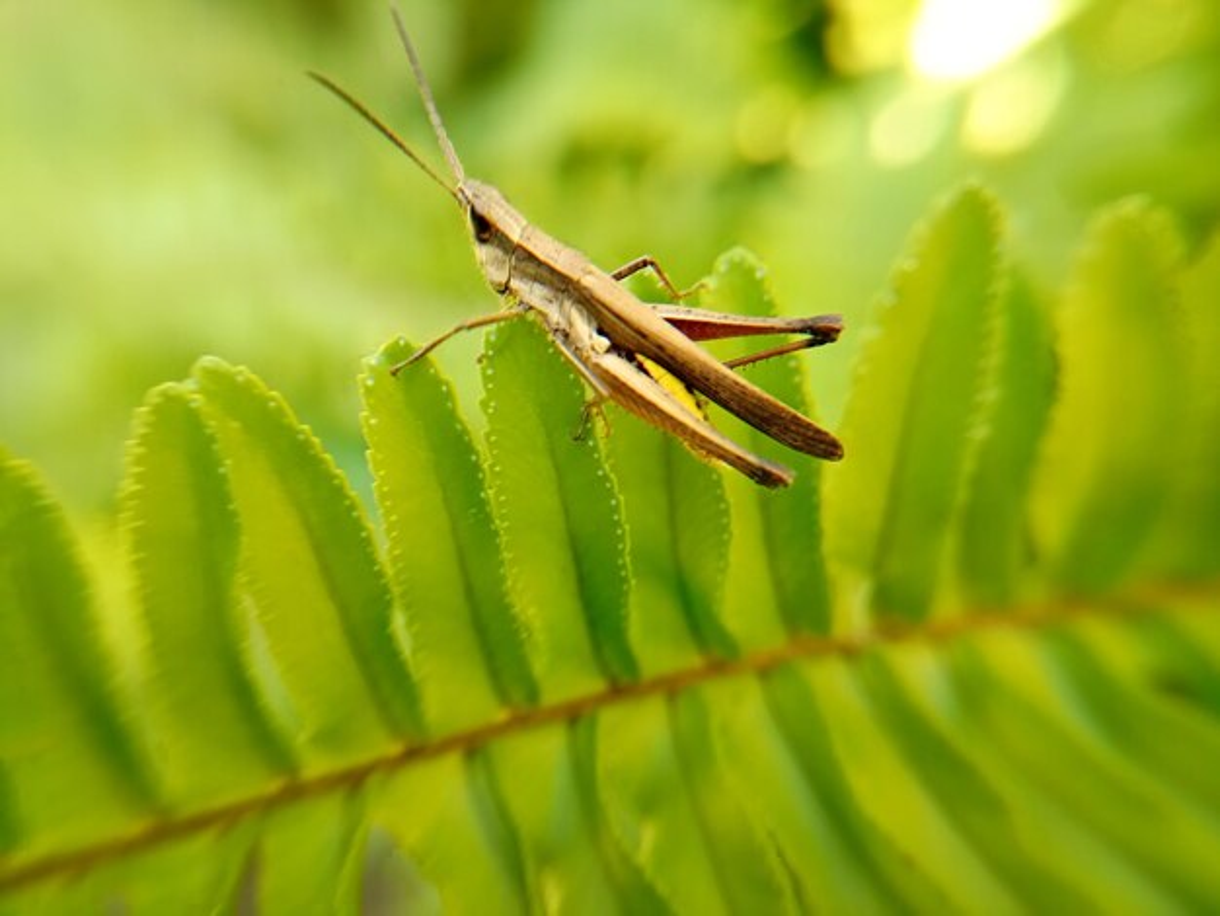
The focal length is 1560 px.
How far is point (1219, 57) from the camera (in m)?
0.106
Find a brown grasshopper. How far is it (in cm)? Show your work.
Location: (618, 320)
Edges: (310, 75), (840, 457)
Size in the image = √((840 − 310)² + (457 − 75)²) = 653 px
Real size ≈ 3.4 cm
Depth = focal length × real size ÷ size in the image = 1560 × 3.4 ÷ 653 = 8.1 cm
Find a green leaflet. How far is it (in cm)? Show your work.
Location: (916, 414)
Edges: (850, 624), (971, 188)
Size in the image = √((971 − 850)² + (624 − 188)²) = 452 px
Real size ≈ 2.1 cm
Depth = focal length × real size ÷ size in the image = 1560 × 2.1 ÷ 452 = 7.2 cm
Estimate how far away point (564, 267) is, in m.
0.088
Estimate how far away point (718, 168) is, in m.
0.123
